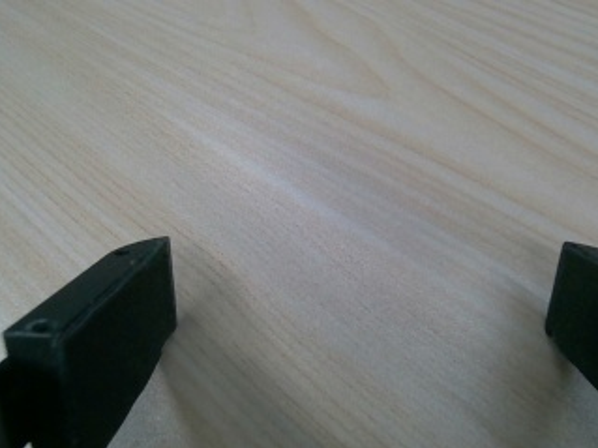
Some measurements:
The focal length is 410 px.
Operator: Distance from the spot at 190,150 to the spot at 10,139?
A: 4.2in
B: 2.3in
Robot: B
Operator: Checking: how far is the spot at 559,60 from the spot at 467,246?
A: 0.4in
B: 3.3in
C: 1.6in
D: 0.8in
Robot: B
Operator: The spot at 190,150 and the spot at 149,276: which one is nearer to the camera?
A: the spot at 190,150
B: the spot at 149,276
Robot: B
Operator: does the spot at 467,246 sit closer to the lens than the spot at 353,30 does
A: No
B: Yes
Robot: B
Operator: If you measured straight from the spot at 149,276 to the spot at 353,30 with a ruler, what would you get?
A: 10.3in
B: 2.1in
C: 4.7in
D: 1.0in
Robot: C
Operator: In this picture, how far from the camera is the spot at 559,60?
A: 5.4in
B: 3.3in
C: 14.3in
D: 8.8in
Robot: A
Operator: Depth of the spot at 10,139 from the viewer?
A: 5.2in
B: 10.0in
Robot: A
